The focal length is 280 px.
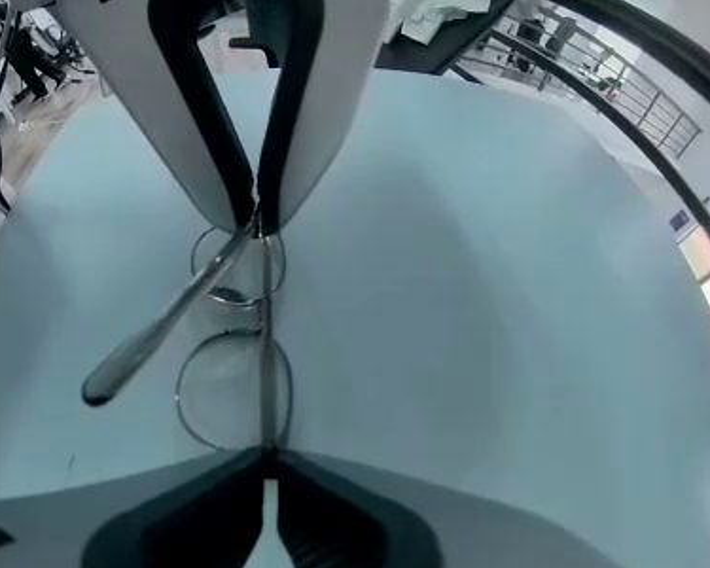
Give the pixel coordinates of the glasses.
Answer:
(256, 330)

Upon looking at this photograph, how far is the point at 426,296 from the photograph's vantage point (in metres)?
0.164

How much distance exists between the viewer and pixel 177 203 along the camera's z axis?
166 millimetres

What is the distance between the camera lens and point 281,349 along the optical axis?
131mm

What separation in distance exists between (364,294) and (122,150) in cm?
24.5

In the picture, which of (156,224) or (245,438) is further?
(156,224)

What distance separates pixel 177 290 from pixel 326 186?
12.2cm

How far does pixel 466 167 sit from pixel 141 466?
308 millimetres

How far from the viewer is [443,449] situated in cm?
12.2

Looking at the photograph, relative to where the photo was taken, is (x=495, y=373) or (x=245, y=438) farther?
(x=495, y=373)

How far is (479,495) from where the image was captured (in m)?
0.116

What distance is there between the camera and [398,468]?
11.3 cm

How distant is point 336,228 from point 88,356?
16.0 cm

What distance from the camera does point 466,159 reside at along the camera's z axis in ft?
0.839

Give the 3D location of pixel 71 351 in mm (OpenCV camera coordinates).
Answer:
(-146, 33, 99)

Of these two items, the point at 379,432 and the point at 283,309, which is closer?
the point at 379,432

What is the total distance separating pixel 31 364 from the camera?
8.8 cm

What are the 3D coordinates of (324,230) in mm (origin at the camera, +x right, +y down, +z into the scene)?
(-18, -33, 175)
